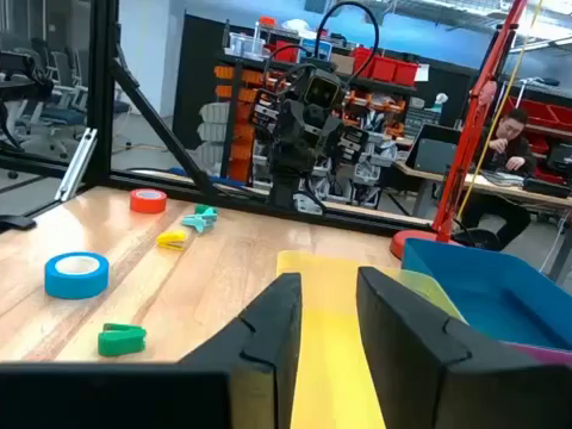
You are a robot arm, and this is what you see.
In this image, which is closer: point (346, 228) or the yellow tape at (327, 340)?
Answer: yellow tape at (327, 340)
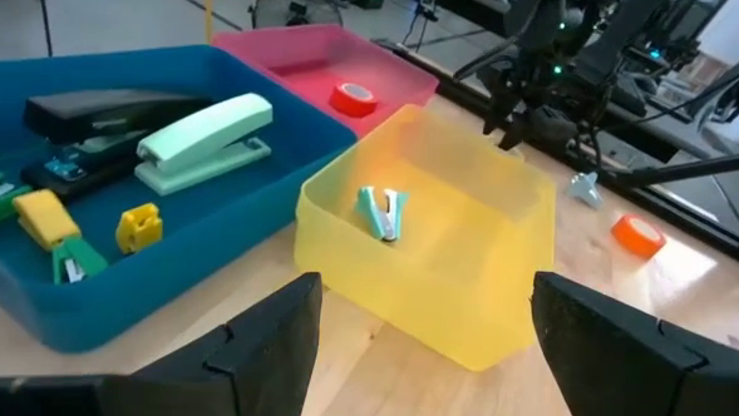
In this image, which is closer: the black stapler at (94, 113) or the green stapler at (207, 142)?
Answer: black stapler
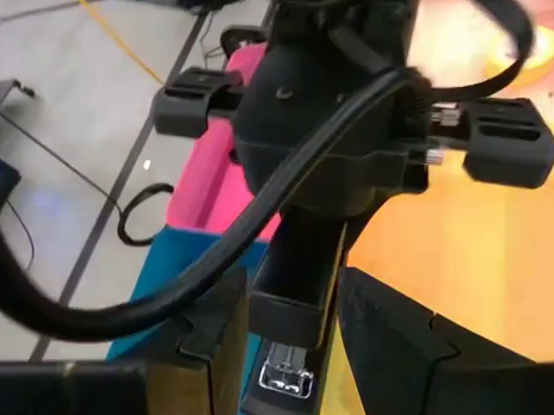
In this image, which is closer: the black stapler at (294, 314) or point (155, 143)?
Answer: black stapler at (294, 314)
